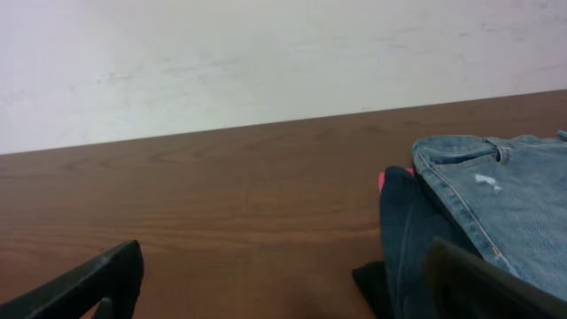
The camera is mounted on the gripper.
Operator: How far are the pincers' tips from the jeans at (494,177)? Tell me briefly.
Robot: About 290 millimetres straight-line.
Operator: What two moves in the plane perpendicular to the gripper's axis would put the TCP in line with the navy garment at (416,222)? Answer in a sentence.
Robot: Shift 135 millimetres right and 107 millimetres down.
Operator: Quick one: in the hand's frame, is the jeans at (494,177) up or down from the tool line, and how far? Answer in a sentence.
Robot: It's 66 millimetres down.
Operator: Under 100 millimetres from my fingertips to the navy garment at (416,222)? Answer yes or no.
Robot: no
